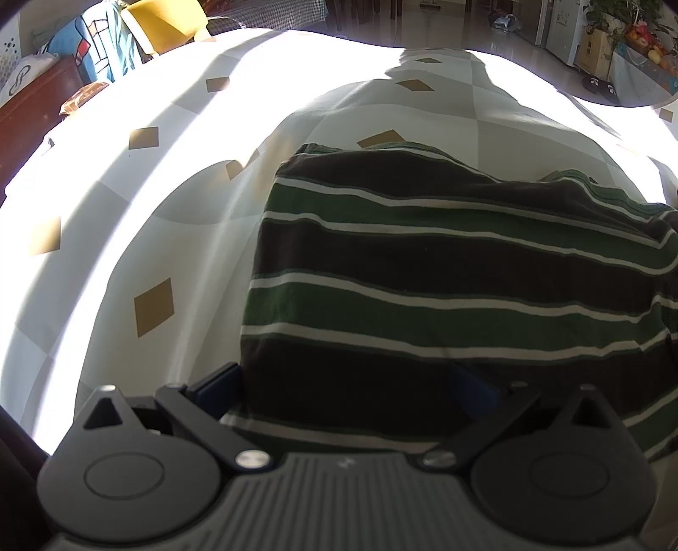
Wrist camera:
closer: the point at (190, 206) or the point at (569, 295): the point at (569, 295)
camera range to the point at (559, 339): 14.1 cm
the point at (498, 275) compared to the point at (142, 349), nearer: the point at (498, 275)
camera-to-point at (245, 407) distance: 13.1 cm
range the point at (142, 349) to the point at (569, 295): 31.1 cm
